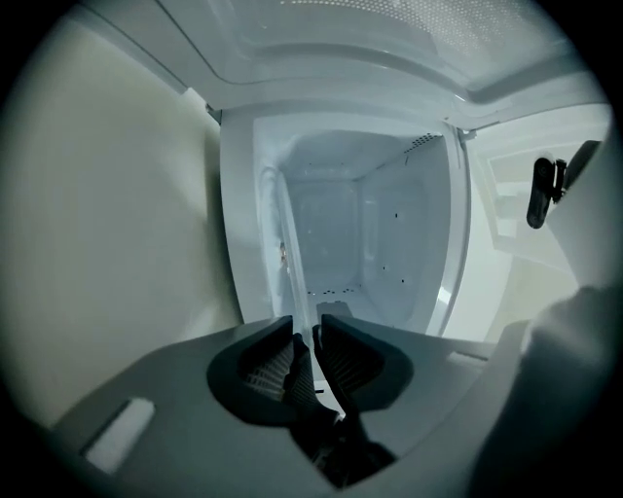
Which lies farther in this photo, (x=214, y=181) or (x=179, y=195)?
(x=214, y=181)

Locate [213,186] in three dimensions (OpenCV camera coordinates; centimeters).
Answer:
(-9.3, -5.8, 11.8)

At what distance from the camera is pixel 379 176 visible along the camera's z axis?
0.237m

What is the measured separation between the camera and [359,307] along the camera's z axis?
0.974ft

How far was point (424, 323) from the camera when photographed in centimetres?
14.2

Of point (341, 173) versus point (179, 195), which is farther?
point (341, 173)

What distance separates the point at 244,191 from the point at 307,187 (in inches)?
10.17

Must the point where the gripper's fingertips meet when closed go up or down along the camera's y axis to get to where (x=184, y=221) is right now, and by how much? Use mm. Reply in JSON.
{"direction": "up", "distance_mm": 72}

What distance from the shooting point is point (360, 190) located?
320 mm

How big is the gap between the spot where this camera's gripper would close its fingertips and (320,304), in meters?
0.225

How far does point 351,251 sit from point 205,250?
12.85 inches

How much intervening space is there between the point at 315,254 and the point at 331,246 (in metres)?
0.044

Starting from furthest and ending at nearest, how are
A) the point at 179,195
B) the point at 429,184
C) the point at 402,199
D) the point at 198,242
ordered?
the point at 402,199 → the point at 429,184 → the point at 198,242 → the point at 179,195

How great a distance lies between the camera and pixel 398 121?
0.297 ft

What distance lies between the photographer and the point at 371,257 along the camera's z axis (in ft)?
1.075

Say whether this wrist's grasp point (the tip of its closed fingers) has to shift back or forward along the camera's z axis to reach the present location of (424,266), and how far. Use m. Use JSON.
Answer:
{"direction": "forward", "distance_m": 0.037}

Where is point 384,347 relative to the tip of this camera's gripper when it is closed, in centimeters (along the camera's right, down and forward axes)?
(2.3, -1.0, -5.6)

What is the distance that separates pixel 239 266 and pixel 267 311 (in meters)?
0.047

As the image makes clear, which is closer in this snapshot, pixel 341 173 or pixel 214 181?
pixel 214 181

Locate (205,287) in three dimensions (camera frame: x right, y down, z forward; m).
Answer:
(-0.086, 0.032, 0.102)

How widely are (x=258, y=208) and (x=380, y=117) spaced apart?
124 millimetres

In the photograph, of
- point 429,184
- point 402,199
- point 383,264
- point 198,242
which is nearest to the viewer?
point 198,242

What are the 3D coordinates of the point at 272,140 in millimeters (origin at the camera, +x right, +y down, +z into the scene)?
(-37, -100, 117)

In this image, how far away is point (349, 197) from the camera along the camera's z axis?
34.3 cm

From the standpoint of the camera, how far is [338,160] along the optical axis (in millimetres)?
224

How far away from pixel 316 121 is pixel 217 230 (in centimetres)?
13.0

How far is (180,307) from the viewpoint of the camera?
0.072m
